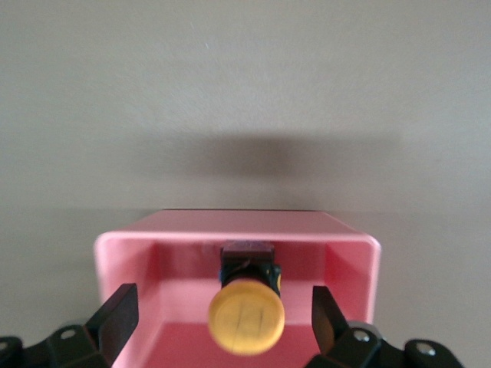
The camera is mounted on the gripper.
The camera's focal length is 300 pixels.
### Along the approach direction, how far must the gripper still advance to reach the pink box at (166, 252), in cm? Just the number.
6.2

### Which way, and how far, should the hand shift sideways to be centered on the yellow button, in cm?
1.0 right

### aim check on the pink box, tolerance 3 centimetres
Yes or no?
no

